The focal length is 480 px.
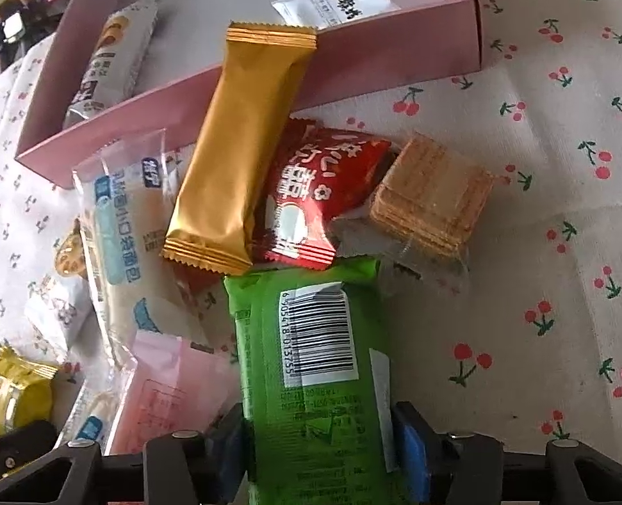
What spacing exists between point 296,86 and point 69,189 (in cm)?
16.8

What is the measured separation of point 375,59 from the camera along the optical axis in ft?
0.642

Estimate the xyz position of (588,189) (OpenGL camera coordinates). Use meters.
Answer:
(0.107, 0.027, -0.163)

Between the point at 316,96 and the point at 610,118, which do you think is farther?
the point at 316,96

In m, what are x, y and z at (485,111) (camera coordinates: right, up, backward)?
(0.074, 0.063, -0.192)

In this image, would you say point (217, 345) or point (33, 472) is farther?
point (217, 345)

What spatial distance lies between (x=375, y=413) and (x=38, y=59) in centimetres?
43.0

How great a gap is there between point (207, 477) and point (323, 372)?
4.3 cm

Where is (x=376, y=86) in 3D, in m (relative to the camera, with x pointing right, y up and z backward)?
(0.030, 0.077, -0.211)

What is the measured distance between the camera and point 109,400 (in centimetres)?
18.3

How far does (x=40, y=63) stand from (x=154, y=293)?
317mm

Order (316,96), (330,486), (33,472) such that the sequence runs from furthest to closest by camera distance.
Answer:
(316,96) > (330,486) > (33,472)

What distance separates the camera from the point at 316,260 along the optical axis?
16.5 cm

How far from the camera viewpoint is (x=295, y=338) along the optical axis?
0.124m

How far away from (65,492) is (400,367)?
125mm

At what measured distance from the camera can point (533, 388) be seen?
0.477ft

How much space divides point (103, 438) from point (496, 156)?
0.651ft

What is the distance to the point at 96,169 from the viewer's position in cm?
21.3

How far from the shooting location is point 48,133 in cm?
25.2

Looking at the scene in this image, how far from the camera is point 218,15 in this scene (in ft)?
0.922

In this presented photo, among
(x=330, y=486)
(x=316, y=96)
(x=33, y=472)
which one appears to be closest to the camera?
(x=33, y=472)

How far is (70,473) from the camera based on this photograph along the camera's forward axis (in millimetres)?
70
